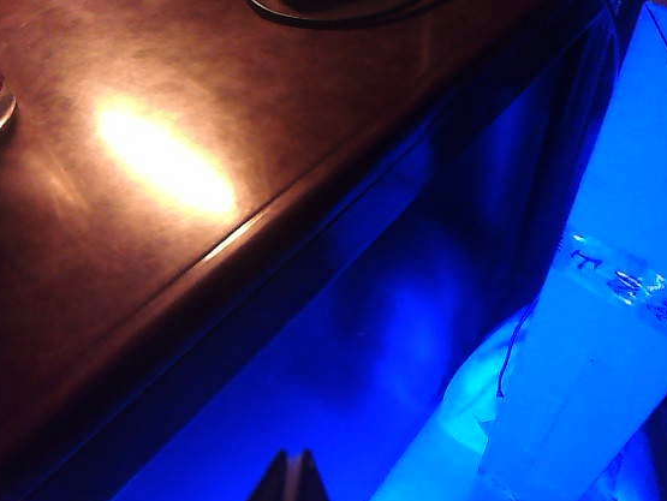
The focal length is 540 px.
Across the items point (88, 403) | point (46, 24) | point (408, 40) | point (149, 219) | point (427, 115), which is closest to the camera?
point (88, 403)

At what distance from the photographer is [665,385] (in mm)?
408

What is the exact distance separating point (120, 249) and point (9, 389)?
0.066m

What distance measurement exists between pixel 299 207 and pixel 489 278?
650 mm

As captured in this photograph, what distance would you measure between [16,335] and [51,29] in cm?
26.0

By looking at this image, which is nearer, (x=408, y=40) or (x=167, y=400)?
(x=167, y=400)

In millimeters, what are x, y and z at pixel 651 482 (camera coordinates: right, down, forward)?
(452, 329, 770)

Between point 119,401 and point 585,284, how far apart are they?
1.118 feet

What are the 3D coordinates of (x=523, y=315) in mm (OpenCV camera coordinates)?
(315, 108, 901)

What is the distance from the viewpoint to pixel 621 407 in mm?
458

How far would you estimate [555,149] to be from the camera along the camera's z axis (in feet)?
2.551

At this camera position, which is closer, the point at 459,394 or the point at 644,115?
the point at 644,115

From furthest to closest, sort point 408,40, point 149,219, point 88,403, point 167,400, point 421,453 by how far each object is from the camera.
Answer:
1. point 421,453
2. point 408,40
3. point 149,219
4. point 167,400
5. point 88,403

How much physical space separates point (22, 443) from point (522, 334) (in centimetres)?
79.6

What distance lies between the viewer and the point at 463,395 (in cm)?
86.9

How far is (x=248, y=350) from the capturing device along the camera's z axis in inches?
9.56

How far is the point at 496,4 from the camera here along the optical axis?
34.8 cm

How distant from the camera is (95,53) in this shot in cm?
34.6

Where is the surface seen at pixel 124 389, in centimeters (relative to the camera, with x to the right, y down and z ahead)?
(-7.3, 4.9, 19.3)

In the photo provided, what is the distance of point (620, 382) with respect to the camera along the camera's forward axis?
441 mm

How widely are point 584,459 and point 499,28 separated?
1.429 ft

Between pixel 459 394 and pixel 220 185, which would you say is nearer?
pixel 220 185

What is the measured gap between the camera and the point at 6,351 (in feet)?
0.650
